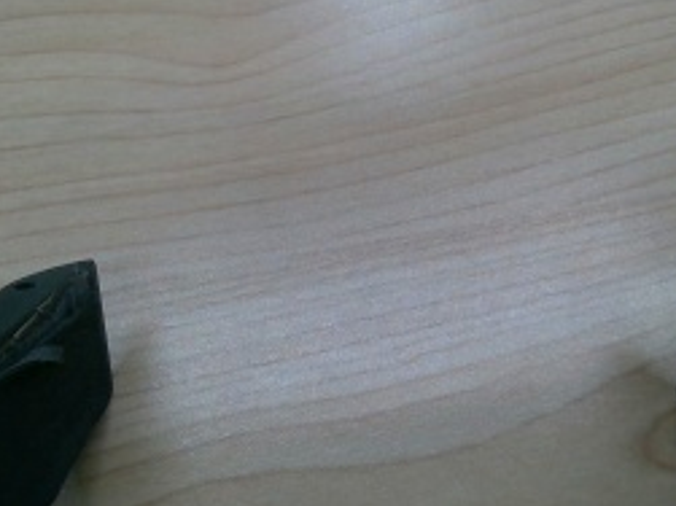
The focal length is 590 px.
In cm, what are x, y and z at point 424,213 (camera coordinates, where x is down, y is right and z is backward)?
(-0.7, 1.6, -11.1)

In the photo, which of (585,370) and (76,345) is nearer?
(76,345)

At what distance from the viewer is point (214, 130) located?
11.9 cm

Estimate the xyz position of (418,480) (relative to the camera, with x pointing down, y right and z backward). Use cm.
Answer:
(3.6, 1.3, -9.0)

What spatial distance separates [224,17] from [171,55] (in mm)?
16

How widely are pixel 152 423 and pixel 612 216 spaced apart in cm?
9.1

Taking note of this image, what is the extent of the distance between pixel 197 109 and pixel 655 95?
0.313ft

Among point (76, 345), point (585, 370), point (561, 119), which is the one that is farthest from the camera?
point (561, 119)

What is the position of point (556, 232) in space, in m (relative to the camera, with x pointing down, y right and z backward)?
(-0.004, 0.040, -0.109)

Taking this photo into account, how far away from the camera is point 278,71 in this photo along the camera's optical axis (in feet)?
0.413

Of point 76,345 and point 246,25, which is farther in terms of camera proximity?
point 246,25

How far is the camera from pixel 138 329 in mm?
101

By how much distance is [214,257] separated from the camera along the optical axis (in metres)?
0.107

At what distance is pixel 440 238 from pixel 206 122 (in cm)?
5.3

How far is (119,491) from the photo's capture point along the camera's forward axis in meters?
0.089

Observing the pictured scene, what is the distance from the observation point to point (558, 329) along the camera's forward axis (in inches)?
3.97

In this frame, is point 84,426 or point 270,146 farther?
point 270,146

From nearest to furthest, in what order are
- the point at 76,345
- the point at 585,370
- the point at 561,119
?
1. the point at 76,345
2. the point at 585,370
3. the point at 561,119

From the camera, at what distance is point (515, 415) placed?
0.094 meters

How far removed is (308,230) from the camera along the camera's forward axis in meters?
0.109

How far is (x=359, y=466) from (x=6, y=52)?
11.5 centimetres

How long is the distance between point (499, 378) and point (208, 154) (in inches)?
2.73

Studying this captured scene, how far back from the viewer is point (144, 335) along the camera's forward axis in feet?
0.330
